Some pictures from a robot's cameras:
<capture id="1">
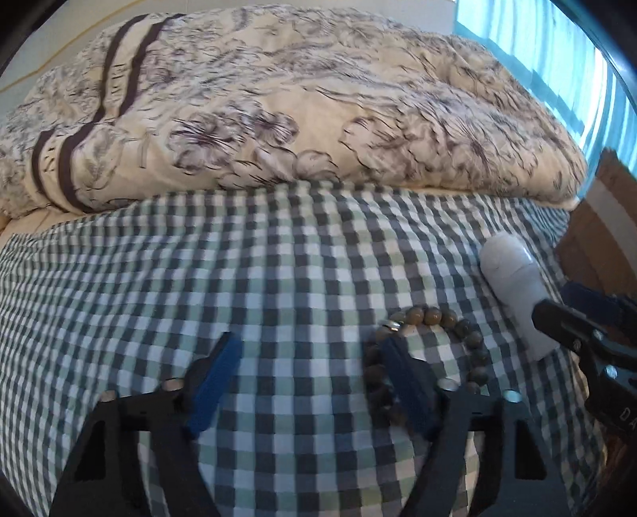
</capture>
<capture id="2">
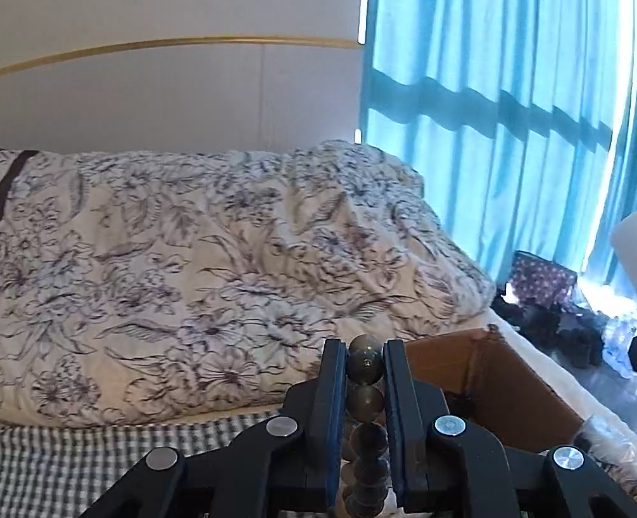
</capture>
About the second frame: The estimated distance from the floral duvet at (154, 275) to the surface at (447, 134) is 124.3cm.
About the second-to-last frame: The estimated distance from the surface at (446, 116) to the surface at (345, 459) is 30.4cm.
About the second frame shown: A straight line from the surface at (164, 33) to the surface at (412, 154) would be 101.4cm long.
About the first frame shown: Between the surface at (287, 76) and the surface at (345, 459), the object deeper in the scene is the surface at (287, 76).
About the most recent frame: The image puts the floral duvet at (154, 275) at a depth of 64.3cm.
